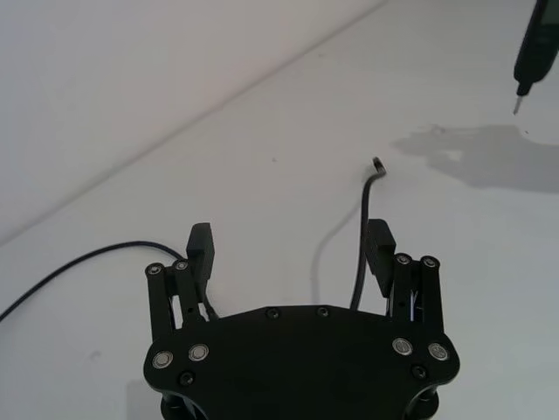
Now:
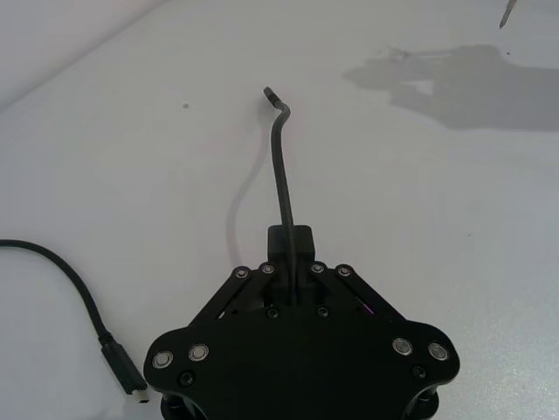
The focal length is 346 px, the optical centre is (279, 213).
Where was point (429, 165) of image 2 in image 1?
[452, 213]
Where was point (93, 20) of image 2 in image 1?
[209, 98]
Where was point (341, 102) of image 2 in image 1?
[389, 164]
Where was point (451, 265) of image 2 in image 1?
[460, 282]
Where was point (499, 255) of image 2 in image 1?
[498, 277]
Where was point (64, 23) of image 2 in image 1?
[191, 101]
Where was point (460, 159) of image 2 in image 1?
[477, 209]
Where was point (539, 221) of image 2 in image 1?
[532, 256]
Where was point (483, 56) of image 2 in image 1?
[505, 133]
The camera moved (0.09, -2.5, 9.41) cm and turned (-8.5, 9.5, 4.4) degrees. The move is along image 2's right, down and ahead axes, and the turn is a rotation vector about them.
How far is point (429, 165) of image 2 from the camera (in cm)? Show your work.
Same point in image 1: (452, 213)
Lens distortion: small
With the camera's turn undone = (452, 213) rotated by (8.5, -9.5, -4.4) degrees = (385, 152)
Disparity in x = 385 - 429 = -44 px
Pixels from centre = 385 - 279 = 106 px
Depth = (focal length * move right - pixels from centre * move ahead) / disparity = (346 * 0.09 - 106 * 9.41) / (-44) = (31.14 - 997.46) / (-44) = -966.32 / (-44) = 22.0 cm
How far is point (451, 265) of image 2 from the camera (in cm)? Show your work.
Same point in image 1: (460, 282)
Lens distortion: small
With the camera's turn undone = (460, 282) rotated by (8.5, -9.5, -4.4) degrees = (393, 216)
Disparity in x = 393 - 451 = -58 px
Pixels from centre = 393 - 279 = 114 px
Depth = (focal length * move right - pixels from centre * move ahead) / disparity = (346 * 0.09 - 114 * 9.41) / (-58) = (31.14 - 1072.74) / (-58) = -1041.6 / (-58) = 18.0 cm
